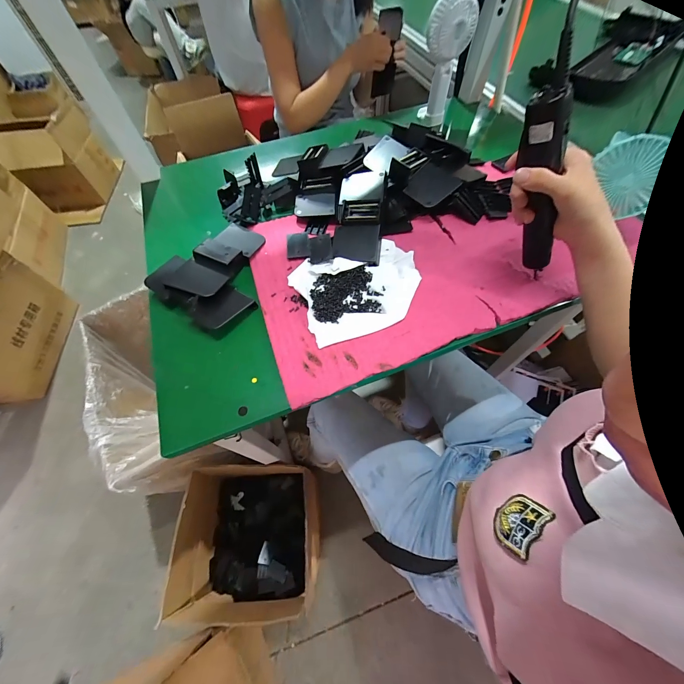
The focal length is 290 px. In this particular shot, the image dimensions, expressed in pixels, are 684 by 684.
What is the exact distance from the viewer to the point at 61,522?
3.225 ft

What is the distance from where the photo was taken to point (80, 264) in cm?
157.8

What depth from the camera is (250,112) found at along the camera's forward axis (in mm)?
1409

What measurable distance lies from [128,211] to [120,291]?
0.627m

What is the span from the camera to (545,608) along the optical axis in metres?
0.176

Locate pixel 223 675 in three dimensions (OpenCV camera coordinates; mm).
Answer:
(-241, 680, 590)

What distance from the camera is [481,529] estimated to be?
273 mm

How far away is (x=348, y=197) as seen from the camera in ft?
1.569

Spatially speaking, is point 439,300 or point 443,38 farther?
point 443,38

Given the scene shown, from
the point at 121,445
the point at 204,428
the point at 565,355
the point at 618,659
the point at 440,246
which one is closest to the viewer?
the point at 618,659

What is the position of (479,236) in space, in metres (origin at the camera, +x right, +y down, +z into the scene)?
(0.222, -0.170, 0.467)

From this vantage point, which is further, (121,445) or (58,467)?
(58,467)

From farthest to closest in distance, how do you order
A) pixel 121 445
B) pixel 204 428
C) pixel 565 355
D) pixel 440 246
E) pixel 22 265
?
1. pixel 22 265
2. pixel 565 355
3. pixel 121 445
4. pixel 440 246
5. pixel 204 428

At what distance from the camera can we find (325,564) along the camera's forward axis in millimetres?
913

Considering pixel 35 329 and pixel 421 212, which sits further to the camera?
pixel 35 329

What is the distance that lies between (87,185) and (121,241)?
14.48 inches

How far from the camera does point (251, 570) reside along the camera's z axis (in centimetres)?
84.9

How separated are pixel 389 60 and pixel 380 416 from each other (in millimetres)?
817

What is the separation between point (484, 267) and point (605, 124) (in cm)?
56.8

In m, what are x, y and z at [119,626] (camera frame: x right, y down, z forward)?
(-0.641, 0.820, 0.834)

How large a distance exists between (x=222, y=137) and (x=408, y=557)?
1.302 metres

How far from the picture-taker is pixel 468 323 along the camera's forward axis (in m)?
0.391

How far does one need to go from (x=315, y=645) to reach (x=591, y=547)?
103.4 centimetres
